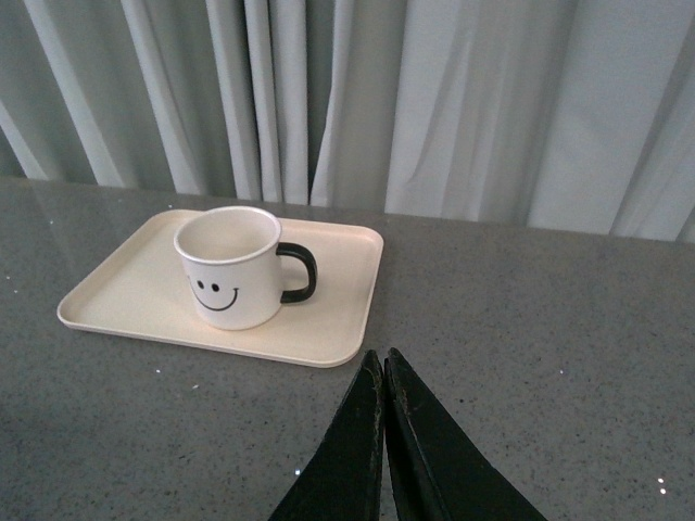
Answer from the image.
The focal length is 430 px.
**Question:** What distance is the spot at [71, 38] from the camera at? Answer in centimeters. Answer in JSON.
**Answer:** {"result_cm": 53.9}

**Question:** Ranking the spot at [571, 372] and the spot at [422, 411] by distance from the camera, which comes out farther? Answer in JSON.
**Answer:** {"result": "spot at [571, 372]"}

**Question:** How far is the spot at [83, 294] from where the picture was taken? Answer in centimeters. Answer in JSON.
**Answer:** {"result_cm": 45.0}

